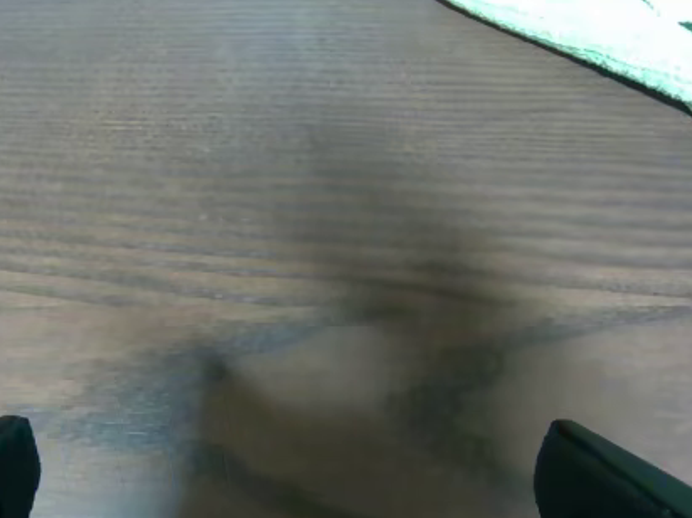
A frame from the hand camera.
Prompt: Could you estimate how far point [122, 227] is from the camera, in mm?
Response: It's roughly 196 mm from the lens.

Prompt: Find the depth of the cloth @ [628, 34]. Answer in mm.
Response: Its depth is about 241 mm.

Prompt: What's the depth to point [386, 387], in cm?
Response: 17.8 cm from the camera.

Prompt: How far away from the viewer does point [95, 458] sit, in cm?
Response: Looks like 16.3 cm.

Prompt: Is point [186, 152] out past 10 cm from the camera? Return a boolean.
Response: true

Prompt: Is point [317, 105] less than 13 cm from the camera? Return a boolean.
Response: false

